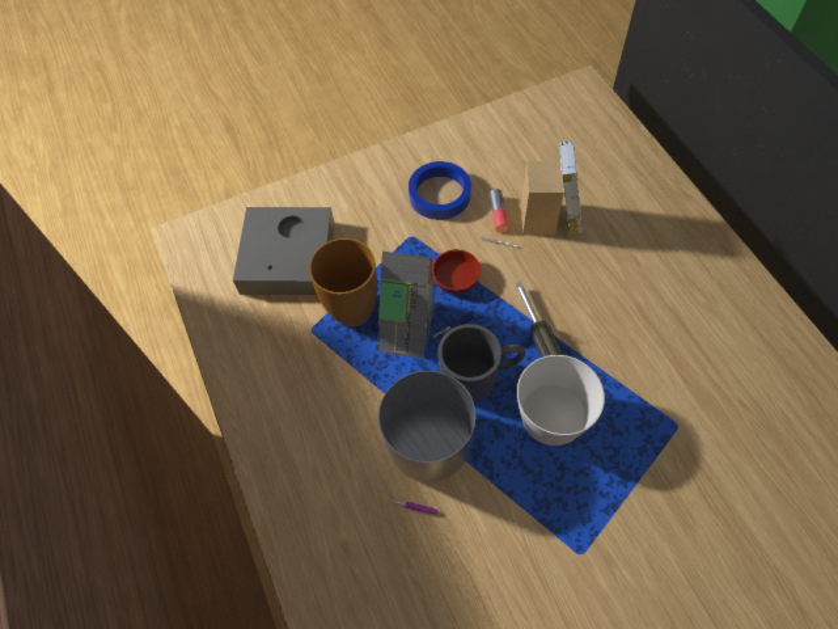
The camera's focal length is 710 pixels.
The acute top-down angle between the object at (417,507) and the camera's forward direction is 72°.
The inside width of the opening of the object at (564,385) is 10 cm.
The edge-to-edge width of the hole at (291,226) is 4 cm.
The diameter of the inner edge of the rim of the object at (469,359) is 7 cm.
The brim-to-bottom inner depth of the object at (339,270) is 11 cm.
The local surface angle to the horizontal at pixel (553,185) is 1°.
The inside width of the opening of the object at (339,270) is 8 cm.
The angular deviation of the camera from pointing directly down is 29°.
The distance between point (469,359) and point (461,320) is 6 cm.
